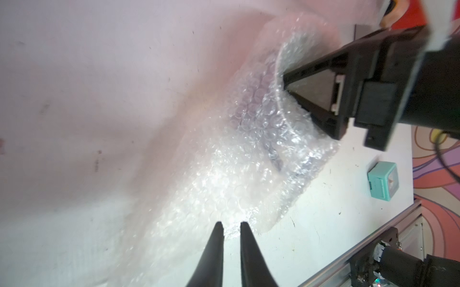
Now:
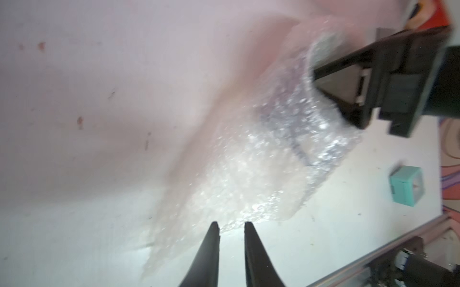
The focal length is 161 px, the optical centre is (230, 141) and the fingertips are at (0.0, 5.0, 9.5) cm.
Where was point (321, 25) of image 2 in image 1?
[293, 24]
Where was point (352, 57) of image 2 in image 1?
[325, 62]
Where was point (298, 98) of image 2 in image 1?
[267, 109]
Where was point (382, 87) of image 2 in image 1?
[357, 96]
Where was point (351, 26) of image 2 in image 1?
[325, 25]
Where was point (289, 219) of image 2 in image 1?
[268, 230]
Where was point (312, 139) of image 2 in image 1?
[285, 154]
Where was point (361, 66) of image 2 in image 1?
[335, 71]
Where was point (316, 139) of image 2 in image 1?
[289, 153]
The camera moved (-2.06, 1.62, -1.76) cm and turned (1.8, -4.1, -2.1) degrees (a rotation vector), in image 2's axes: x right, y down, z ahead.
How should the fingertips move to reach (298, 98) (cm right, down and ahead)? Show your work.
Same point in image 1: (267, 109)
Lens distortion: small
Corrected for the turn = (267, 109) rotated by (-1.8, 4.1, 2.1) degrees = (280, 115)
Parallax in x = 280 - 298 = -18 px
Pixels from centre = 280 - 230 = 50 px
Depth = (focal length * move right - pixels from centre * move ahead) / parallax = (161 * (-2.06) - 50 * (-1.76)) / (-18) = (-331.66 - (-88)) / (-18) = -243.66 / (-18) = 13.5 cm
Right of the camera ~ 5.8 cm
Down from the camera ~ -3.4 cm
From the fingertips = (right, down, depth) - fingertips = (5.8, -3.4, 13.5) - (0.0, 5.0, 9.5) = (5.8, -8.4, 4.0) cm
Between the fingers? no
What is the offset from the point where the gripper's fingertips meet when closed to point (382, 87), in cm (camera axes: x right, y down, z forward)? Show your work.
Same point in image 1: (357, 96)
Lens distortion: small
Corrected for the turn = (357, 96) rotated by (-1.8, 4.1, 2.1) degrees = (377, 104)
Parallax in y = 104 - 87 = 17 px
Pixels from centre = 104 - 141 = -37 px
Depth = (focal length * move down - pixels from centre * move ahead) / parallax = (161 * 1.62 - (-37) * (-1.76)) / 17 = (260.82 - 65.12) / 17 = 195.7 / 17 = 11.5 cm
Right of the camera ~ 10.9 cm
Down from the camera ~ -3.6 cm
From the fingertips = (right, down, depth) - fingertips = (10.9, -3.6, 11.5) - (0.0, 5.0, 9.5) = (10.9, -8.6, 2.0) cm
Between the fingers? no
